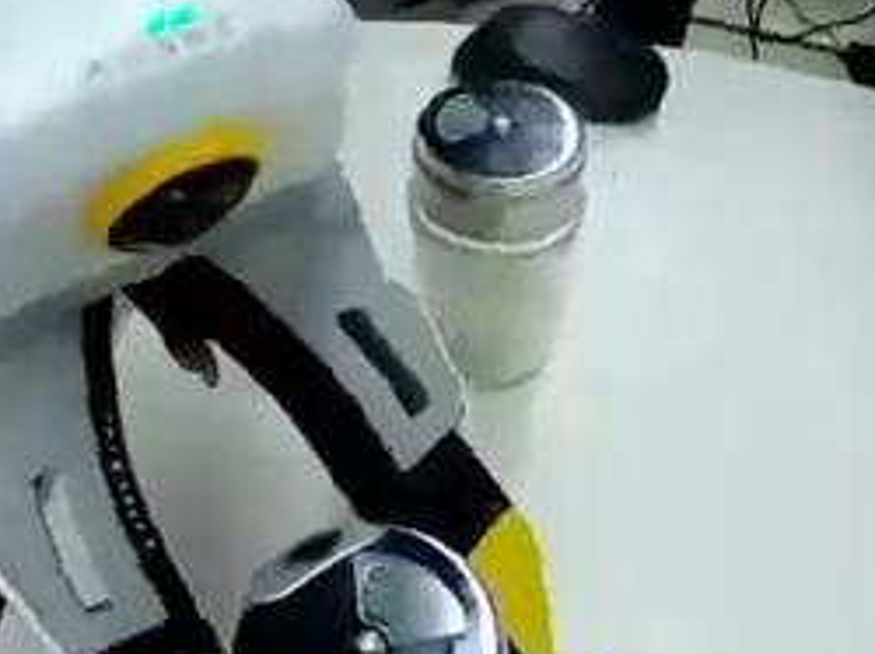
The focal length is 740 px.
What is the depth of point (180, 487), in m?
0.21
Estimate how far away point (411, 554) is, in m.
0.11
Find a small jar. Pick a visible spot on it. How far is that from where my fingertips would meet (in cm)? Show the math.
Where the fingertips would meet: pixel (439, 638), depth ≈ 12.8 cm
Small jar: pixel (470, 197), depth ≈ 16.8 cm
Forward = object depth - fingertip depth = 16.8 - 12.8 = 4.0 cm
Right of the fingertips ≈ 1.0 cm
Down from the fingertips ≈ -8.8 cm
Distance = √(forward² + right² + down²) = √(4.0² + 1.0² + (-8.8)²) = 9.7 cm
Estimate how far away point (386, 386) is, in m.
0.13
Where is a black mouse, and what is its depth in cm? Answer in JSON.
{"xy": [610, 75], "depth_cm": 30.3}
